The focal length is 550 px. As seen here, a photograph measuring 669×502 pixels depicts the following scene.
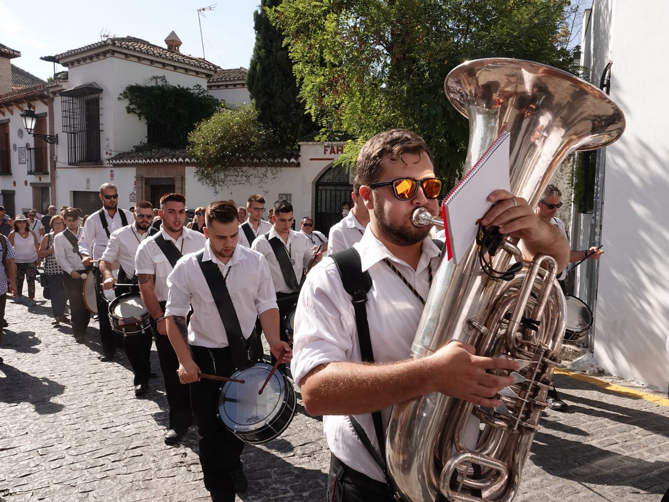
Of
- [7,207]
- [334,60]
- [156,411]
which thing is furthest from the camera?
[7,207]

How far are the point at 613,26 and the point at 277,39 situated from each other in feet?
43.9

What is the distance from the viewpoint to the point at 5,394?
588 centimetres

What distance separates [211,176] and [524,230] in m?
17.2

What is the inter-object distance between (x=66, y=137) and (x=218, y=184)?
422 inches

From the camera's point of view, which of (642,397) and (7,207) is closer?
(642,397)

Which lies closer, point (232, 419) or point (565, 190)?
point (232, 419)

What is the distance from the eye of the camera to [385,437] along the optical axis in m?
1.64

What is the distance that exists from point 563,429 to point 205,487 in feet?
9.97

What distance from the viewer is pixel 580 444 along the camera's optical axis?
440 centimetres

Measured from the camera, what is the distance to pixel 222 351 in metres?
3.85

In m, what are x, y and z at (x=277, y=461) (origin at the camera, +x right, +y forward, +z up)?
(-0.44, 4.22, -1.62)

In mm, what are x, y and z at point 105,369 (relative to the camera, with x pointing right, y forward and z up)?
(-2778, 6735, -1438)

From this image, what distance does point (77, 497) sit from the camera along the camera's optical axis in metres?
3.68

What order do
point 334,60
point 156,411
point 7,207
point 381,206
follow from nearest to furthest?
point 381,206
point 156,411
point 334,60
point 7,207

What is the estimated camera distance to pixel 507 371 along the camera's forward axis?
1.47 m

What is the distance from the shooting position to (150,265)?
16.4 ft

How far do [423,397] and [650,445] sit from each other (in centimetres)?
382

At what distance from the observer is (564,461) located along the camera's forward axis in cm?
408

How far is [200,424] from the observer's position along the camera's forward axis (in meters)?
3.52

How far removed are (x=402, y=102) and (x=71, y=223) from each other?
552 cm

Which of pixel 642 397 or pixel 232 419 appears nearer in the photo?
pixel 232 419

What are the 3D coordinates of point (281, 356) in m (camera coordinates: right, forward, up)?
(-0.33, 3.46, -0.66)
